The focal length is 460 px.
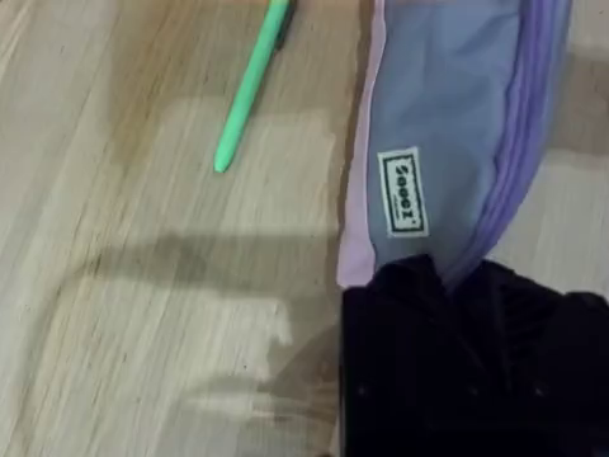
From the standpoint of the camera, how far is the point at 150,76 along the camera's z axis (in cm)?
26.5

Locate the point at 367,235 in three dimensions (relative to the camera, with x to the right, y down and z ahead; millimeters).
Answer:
(30, 3, 220)

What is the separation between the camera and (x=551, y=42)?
0.602ft

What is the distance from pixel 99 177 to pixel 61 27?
8.8 cm

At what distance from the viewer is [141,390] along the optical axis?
9.48 inches

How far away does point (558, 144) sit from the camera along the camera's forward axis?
0.909 ft

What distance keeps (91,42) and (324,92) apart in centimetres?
13.2

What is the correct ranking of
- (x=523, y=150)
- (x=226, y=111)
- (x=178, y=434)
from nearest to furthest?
(x=523, y=150) < (x=178, y=434) < (x=226, y=111)

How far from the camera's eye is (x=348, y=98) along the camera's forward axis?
271mm

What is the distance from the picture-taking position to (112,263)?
0.249m

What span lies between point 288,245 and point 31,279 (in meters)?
0.133

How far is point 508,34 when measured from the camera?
0.618 feet

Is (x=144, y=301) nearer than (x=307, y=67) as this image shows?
Yes

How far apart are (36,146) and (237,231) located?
4.54 inches

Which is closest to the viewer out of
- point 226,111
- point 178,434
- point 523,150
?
point 523,150

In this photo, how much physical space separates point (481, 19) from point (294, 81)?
0.365 feet

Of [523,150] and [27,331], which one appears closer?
[523,150]

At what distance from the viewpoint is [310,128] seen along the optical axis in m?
0.266

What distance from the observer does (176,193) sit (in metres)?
0.256

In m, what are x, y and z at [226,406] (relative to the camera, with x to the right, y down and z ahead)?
(-0.040, 0.093, 0.242)

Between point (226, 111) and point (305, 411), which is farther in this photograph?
point (226, 111)

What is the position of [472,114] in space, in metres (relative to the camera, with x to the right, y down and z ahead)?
(0.069, -0.047, 0.187)

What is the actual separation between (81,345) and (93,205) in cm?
7.3
